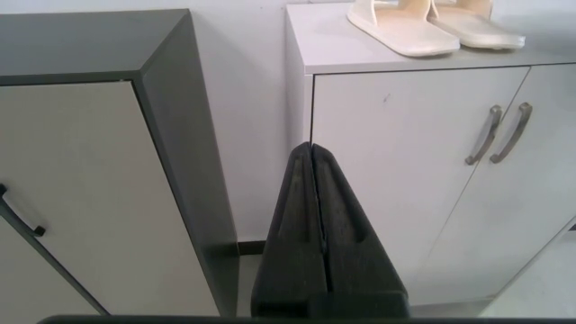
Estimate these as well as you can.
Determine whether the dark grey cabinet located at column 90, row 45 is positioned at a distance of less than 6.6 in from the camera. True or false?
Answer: false
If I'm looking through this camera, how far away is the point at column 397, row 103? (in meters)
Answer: 0.377 m
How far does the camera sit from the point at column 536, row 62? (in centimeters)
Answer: 36.2 cm
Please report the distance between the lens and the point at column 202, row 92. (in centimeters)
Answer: 63.7 cm
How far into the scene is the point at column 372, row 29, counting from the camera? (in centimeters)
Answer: 41.7 cm
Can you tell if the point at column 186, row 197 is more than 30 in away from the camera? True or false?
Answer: false
